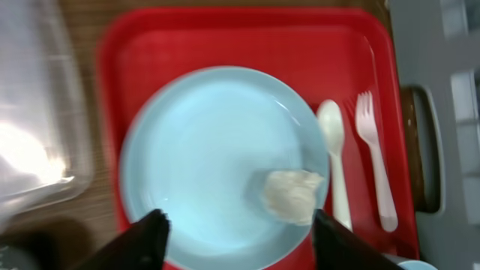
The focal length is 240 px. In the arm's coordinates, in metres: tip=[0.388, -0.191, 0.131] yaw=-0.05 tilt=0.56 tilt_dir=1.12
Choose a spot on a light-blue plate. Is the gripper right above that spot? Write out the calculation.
Light-blue plate: pixel (226, 128)
Going straight down, the gripper lands at: (204, 179)
Gap right in the image ~ 0.020 m
Gap up in the image ~ 0.048 m
Image right, in the arm's axes = (cos(yaw), sin(yaw)) = (cos(-0.05), sin(-0.05)) = (0.999, -0.050)
Image up, in the arm's axes = (-sin(yaw), cos(yaw)) = (0.050, 0.999)
Move = gap right * image right + gap up * image up = 0.020 * (0.999, -0.050) + 0.048 * (0.050, 0.999) = (0.022, 0.047) m
New position = tip + move = (0.388, -0.191) + (0.022, 0.047) = (0.410, -0.144) m
Distance to move = sqrt(0.022**2 + 0.047**2) = 0.052 m
Lined up (within 0.02 m)? 0.052 >= 0.02, so no
